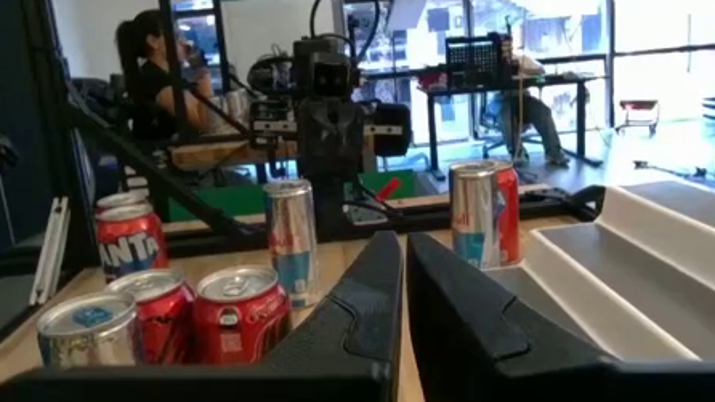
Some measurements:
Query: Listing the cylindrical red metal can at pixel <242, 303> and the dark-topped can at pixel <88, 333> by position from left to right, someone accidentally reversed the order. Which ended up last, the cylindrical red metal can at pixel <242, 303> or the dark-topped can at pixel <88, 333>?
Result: The dark-topped can.
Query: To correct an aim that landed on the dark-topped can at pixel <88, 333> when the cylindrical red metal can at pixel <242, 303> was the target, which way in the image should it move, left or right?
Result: Right.
